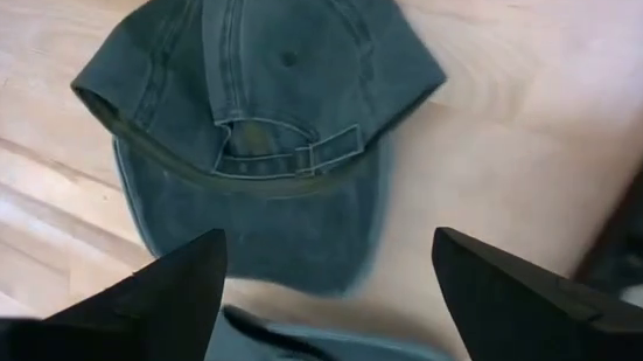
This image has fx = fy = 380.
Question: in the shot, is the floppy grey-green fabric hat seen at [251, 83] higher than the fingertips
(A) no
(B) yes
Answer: B

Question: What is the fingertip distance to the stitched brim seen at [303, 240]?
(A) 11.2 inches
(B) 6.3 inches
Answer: B

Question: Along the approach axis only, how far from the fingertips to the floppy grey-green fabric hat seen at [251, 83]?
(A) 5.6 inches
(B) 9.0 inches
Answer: A

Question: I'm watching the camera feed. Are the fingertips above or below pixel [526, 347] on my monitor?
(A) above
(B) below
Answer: A

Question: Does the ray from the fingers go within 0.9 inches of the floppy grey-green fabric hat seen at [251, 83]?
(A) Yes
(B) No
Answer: B

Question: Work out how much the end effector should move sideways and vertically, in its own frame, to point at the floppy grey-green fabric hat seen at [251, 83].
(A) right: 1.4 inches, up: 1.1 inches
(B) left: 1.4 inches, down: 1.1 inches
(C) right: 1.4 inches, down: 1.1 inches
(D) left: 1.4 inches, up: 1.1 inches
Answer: D

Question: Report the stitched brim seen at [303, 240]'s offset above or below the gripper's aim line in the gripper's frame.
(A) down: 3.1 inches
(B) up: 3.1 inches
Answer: A

